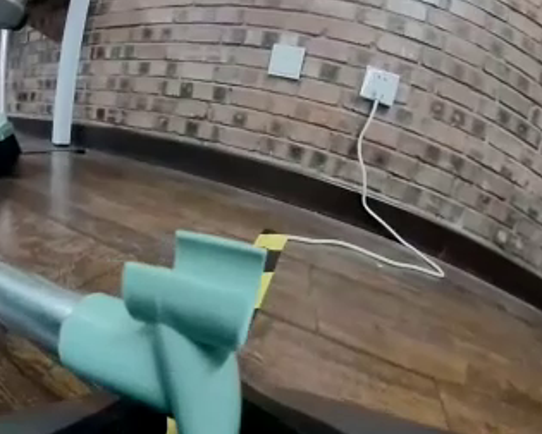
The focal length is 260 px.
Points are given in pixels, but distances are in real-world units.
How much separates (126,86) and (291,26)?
1.886 feet

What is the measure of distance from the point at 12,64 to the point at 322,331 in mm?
1714

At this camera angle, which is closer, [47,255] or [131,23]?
[47,255]

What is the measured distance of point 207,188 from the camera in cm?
67.7

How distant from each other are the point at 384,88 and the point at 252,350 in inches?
28.89

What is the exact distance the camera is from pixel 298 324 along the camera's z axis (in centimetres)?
24.2

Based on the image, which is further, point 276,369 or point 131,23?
point 131,23

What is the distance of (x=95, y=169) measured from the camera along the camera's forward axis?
58.2 centimetres

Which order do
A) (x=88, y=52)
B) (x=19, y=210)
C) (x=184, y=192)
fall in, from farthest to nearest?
(x=88, y=52), (x=184, y=192), (x=19, y=210)

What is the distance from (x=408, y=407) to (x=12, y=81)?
177.8cm

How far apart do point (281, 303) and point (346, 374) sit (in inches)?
3.86

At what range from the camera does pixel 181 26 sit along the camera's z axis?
2.369 feet

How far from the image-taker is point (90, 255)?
235mm

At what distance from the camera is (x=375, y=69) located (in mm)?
675

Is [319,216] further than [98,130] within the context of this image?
No

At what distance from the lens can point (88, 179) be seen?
1.566 ft

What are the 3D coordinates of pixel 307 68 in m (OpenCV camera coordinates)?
(0.114, -0.409, 0.705)

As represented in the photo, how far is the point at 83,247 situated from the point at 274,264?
0.810 ft

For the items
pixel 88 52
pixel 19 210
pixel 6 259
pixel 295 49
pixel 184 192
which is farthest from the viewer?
pixel 88 52

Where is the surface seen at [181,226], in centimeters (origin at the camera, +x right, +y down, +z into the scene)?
(-13.7, 1.3, 38.5)

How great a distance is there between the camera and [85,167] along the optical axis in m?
0.570

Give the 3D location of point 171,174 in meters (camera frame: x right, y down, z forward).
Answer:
(-0.290, -0.132, 0.733)

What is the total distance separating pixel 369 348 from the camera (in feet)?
0.780
